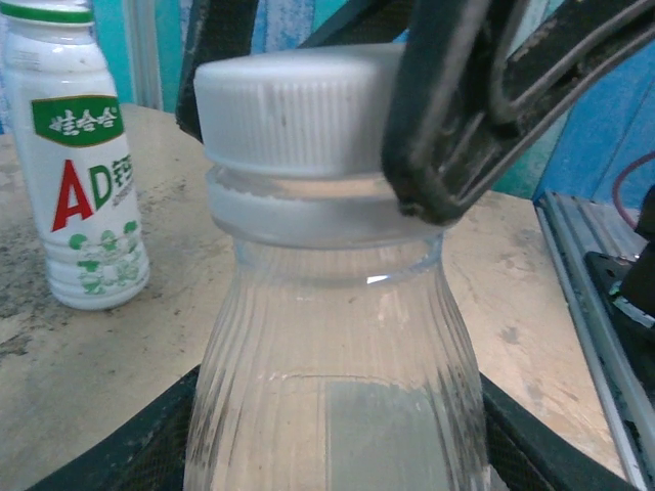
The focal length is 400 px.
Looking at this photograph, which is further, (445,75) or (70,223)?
(70,223)

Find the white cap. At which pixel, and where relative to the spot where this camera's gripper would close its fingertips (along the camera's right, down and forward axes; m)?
(297, 101), offset (-0.005, -0.052, -0.043)

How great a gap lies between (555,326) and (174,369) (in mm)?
309

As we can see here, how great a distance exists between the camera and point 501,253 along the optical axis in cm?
44.1

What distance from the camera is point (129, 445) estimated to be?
0.060 m

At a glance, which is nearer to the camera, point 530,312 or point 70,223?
point 70,223

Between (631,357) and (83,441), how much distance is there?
0.394 metres

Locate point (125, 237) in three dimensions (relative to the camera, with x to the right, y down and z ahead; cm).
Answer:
(-13.8, -0.6, 26.9)

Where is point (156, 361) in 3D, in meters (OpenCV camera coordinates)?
(-0.112, 0.075, 0.256)

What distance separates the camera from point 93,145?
0.227m

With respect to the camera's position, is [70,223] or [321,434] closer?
[321,434]

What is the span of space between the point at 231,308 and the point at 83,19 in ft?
0.715

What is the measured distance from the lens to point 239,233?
66 millimetres

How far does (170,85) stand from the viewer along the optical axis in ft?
2.462

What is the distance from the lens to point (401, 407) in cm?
6.6

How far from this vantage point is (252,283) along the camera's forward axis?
0.071 m

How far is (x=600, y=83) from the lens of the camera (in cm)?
54.7
